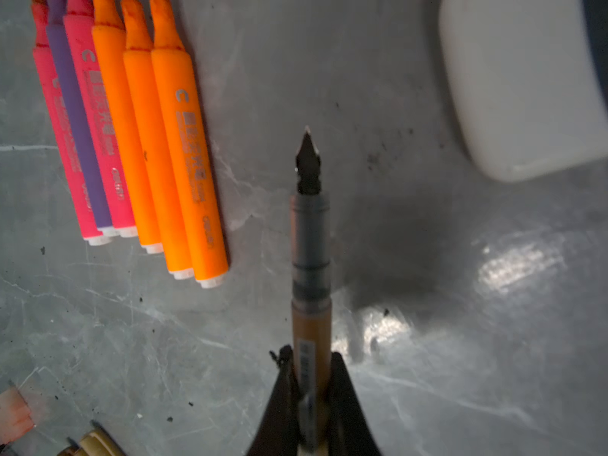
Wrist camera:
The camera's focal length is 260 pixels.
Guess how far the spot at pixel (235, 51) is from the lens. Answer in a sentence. The range from the camera to the spot at pixel (235, 51) is 4.1 inches.
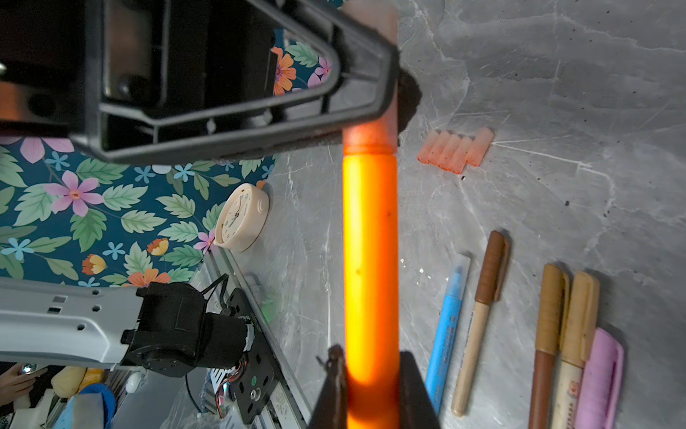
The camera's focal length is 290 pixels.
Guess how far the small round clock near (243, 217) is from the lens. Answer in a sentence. The range from the camera to the small round clock near (243, 217) is 20.7 inches.
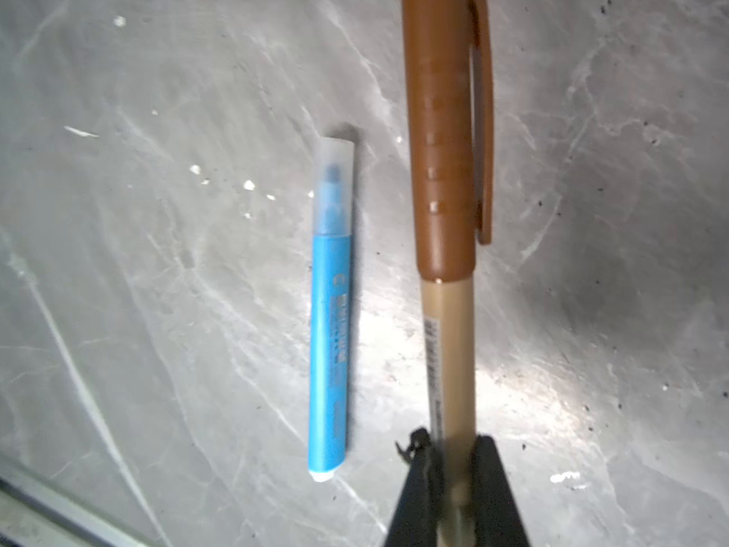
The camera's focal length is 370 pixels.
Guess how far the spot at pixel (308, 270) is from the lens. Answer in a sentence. The range from the camera to the spot at pixel (308, 270) is 6.7 inches.
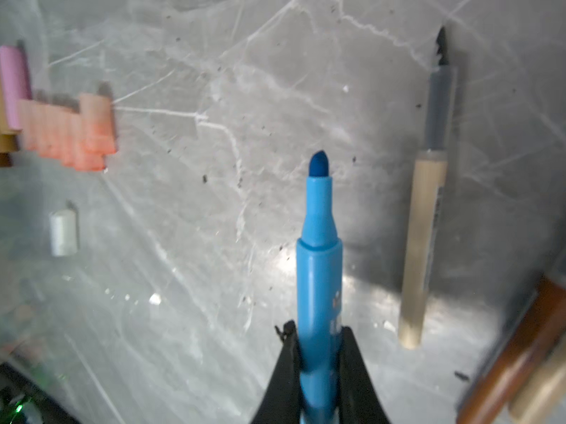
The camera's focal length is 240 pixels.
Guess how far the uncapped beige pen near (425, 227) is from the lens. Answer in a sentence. The range from the camera to the uncapped beige pen near (425, 227) is 3.6 inches.
